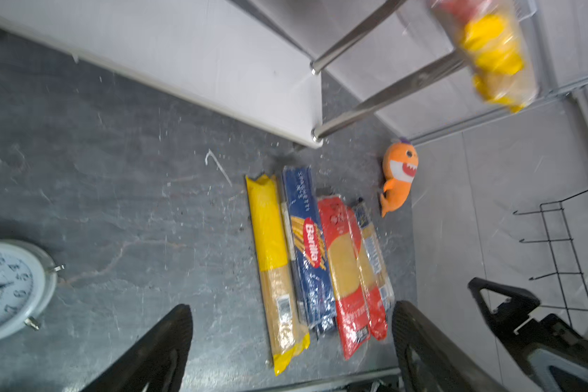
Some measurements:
1. Break down the path from the hand to the yellow-ended spaghetti bag located at 288,333 into its three gripper-frame parts. Answer in cm. A rough figure will do.
1cm left, then 31cm down, then 20cm forward
2. side-to-side offset of the red-ended pack located at 352,308 from fingertips
Answer in cm. A rough figure will do.
12cm right
3. Sideways move to line up with the blue-ended pack located at 311,265, please. Answer in cm. A rough figure will do.
4cm right
4. How far ahead of your fingertips is the blue-ended pack located at 311,265, counting only the way the gripper faces, in cm? A rough figure will do.
About 25cm
5. I'd like the distance from the camera to the red-ended pack located at 352,308. Answer in cm. A rough figure will do.
About 47cm
